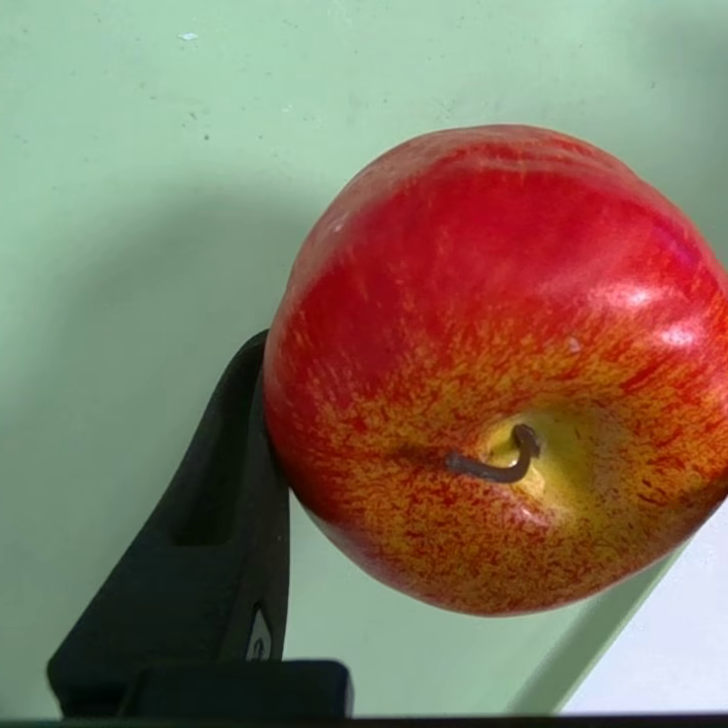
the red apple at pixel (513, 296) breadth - 7.0 cm.
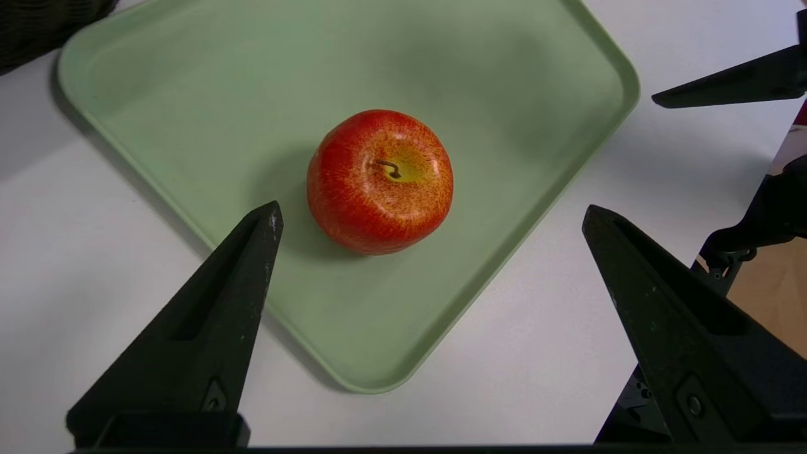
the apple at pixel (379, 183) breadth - 7.8 cm.
